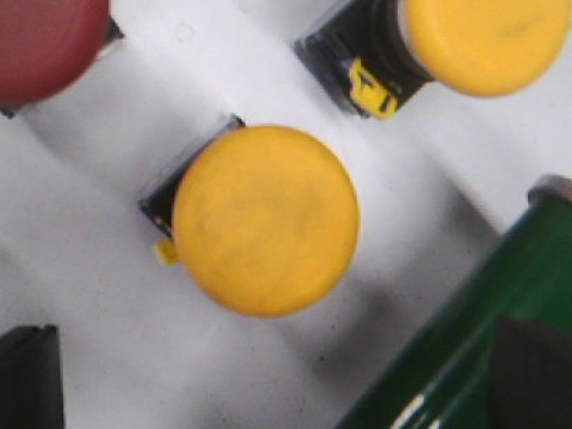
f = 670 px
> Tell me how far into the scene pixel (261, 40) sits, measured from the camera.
~0.202 meters
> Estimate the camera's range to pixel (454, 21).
~0.139 meters
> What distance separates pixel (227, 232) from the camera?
~0.131 meters
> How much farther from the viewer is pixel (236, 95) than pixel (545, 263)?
~0.043 meters
